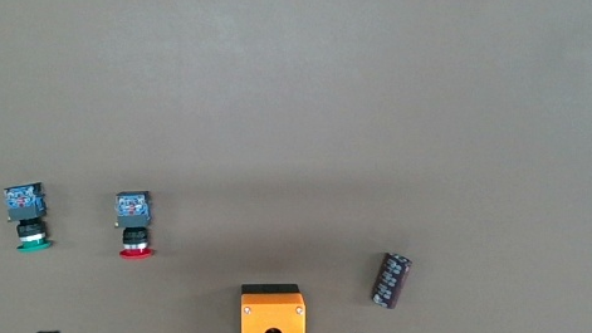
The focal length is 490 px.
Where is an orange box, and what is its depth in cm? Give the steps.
Pixel: (273, 307)
Endpoints: (241, 326), (304, 326)
Span in pixels = 304 - 241 = 63 px
Actual span ≈ 7.2 cm
Depth = focal length · actual span / span in pixels = 490 · 7.2 / 63 = 56.0 cm
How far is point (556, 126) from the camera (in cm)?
58.1
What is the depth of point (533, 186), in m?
0.592
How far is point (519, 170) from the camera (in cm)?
58.9
